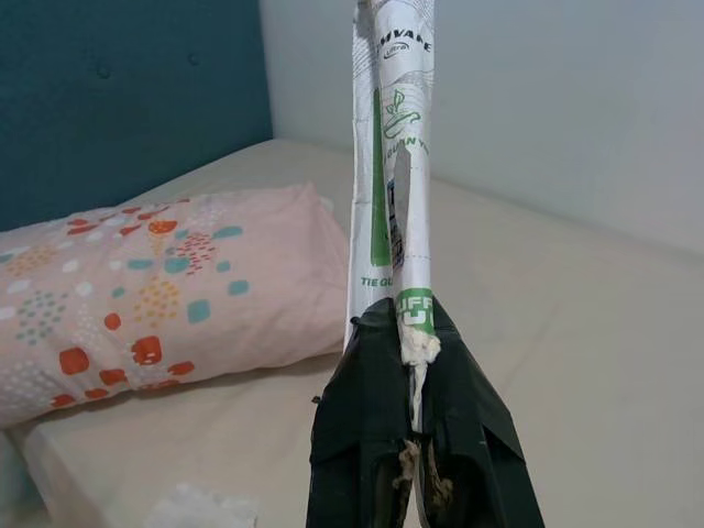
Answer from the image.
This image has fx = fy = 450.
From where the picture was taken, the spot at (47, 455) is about 503 millimeters away.
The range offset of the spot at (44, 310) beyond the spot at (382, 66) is 351 millimeters.
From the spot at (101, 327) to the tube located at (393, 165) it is 473 millimeters.
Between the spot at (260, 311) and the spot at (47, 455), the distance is 291 millimeters.
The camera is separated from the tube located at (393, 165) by 116 millimeters.
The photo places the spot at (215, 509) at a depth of 428 millimeters.
